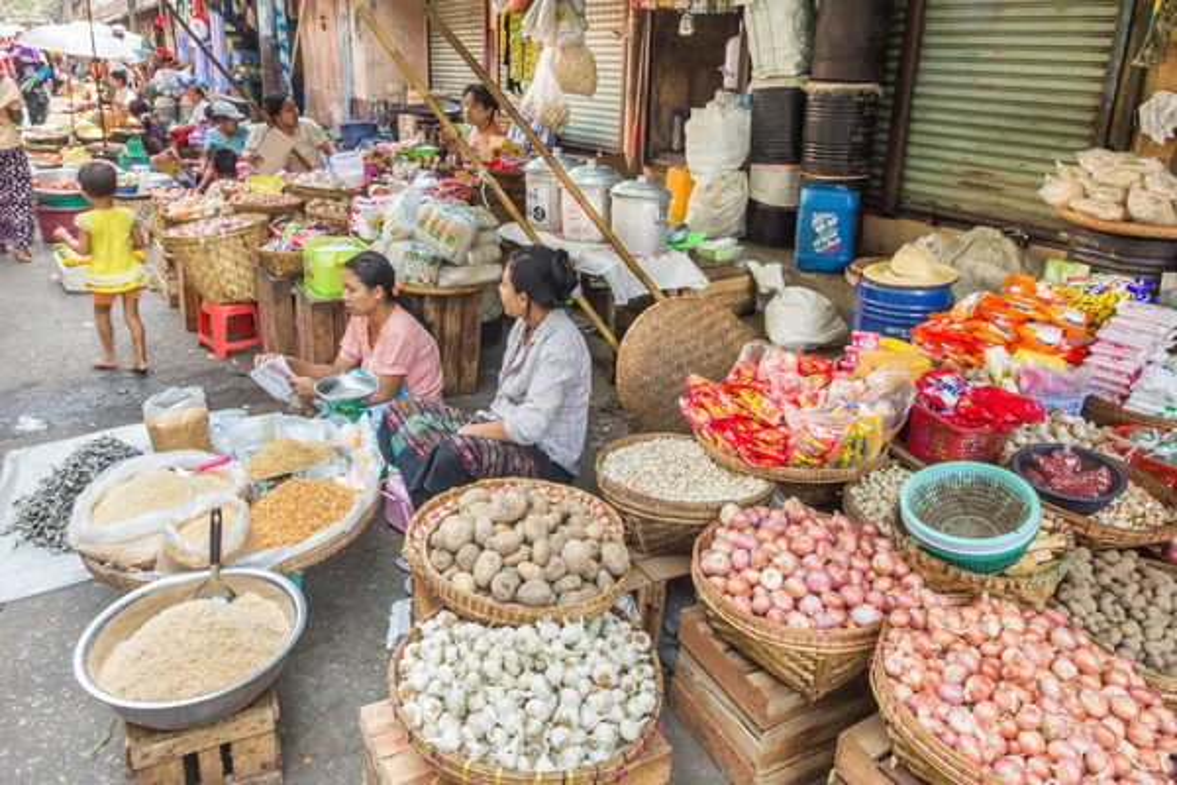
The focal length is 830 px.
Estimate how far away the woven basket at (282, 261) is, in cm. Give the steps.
Edges: (258, 260), (302, 260)
Physical size: about 28.4 cm
Size in the image = 302 - 258 = 44 px
Depth = focal length * physical size / size in the image = 830 * 28.4 / 44 = 535.7 cm
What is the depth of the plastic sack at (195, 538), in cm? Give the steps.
Edges: (163, 532), (250, 532)
Physical size: about 29.6 cm
Size in the image = 250 - 163 = 87 px
Depth = focal length * physical size / size in the image = 830 * 29.6 / 87 = 282.4 cm
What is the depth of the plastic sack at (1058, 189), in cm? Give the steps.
Edges: (1037, 191), (1084, 191)
Physical size: about 21.9 cm
Size in the image = 1084 - 1037 = 47 px
Depth = focal length * physical size / size in the image = 830 * 21.9 / 47 = 386.7 cm
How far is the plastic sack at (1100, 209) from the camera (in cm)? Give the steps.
Edges: (1068, 203), (1126, 215)
Physical size: about 27.0 cm
Size in the image = sqrt((1126 - 1068)^2 + (215 - 203)^2) = 59 px
Depth = focal length * physical size / size in the image = 830 * 27.0 / 59 = 379.8 cm
